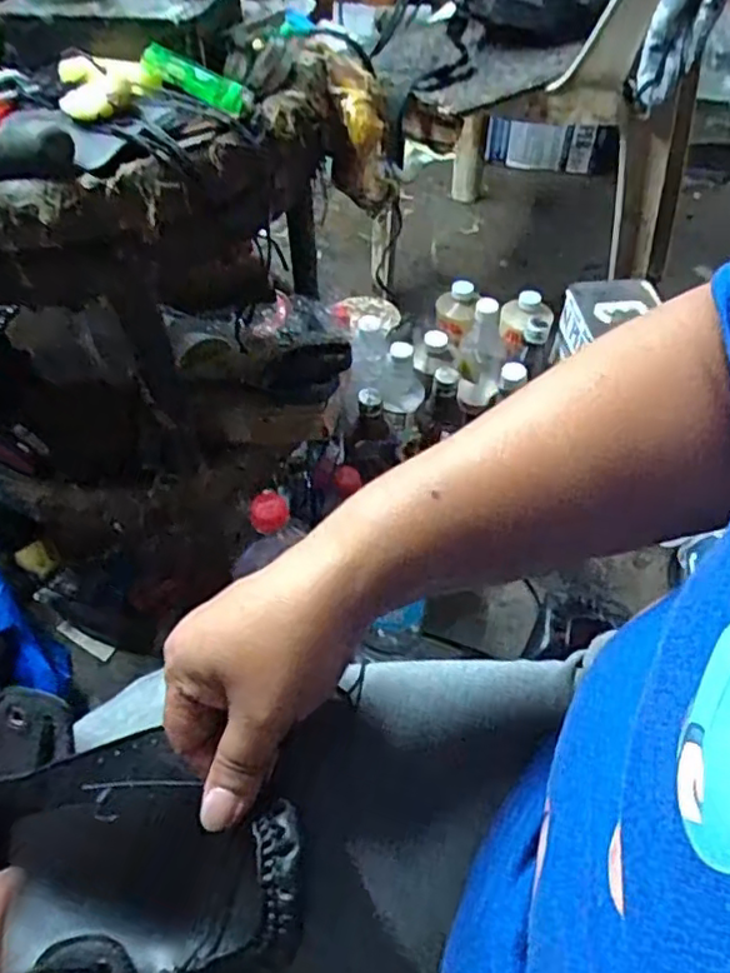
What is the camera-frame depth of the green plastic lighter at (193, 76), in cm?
50.2
